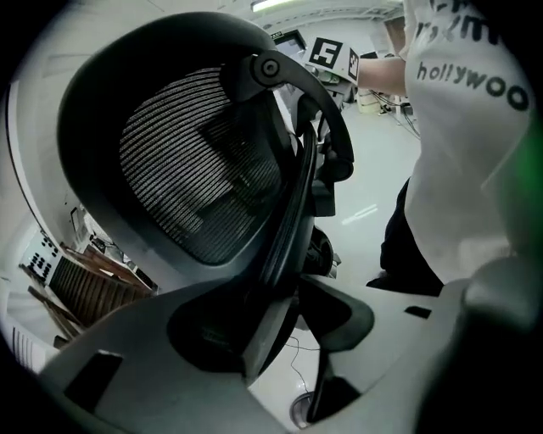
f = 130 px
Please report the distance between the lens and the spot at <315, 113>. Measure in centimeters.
22.1 cm
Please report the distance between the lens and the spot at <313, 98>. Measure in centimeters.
18.8 cm
